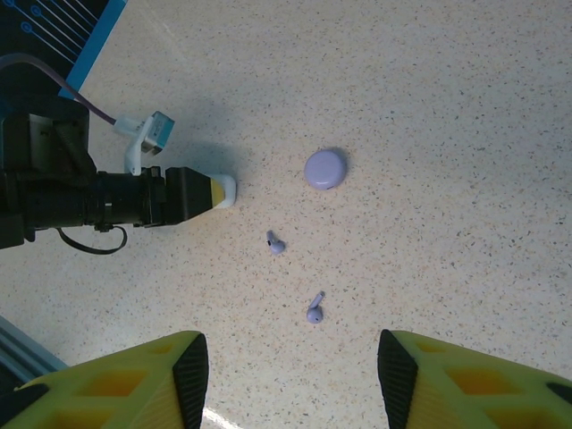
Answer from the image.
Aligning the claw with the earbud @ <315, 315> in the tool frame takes 1.1 inches right and 7.2 inches down.
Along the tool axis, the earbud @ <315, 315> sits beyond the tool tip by 8.6 inches.
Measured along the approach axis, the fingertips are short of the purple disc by 12.7 inches.
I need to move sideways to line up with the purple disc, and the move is 1.6 inches right.
